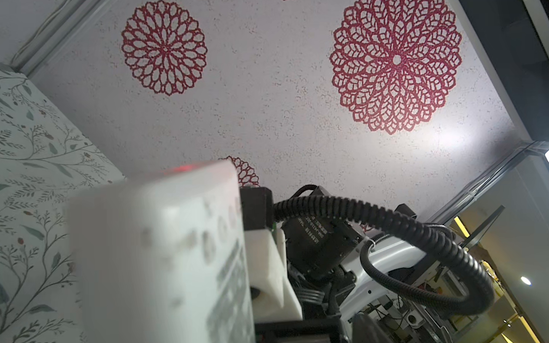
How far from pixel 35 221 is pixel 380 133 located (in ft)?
2.563

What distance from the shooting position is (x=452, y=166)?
31.48 inches

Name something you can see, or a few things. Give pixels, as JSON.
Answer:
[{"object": "remote control", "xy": [157, 289]}]

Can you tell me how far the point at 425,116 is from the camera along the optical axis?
75.8 centimetres

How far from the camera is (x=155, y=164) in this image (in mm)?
717

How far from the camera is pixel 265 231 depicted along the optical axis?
10.4 cm

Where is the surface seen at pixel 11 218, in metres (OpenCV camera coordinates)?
(-0.359, 0.061, 0.357)

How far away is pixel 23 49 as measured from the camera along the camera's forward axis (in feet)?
1.989

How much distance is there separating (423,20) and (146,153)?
833mm

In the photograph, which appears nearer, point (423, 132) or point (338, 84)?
point (338, 84)

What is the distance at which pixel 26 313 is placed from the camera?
11.64 inches

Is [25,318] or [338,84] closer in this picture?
[25,318]

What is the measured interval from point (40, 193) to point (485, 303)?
564mm

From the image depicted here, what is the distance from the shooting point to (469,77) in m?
0.750

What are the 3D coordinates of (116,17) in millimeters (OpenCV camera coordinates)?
(-382, -350, 642)

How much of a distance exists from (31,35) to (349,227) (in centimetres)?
79.9

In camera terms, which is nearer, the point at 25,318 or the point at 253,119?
the point at 25,318

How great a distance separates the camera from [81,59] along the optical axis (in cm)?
65.3
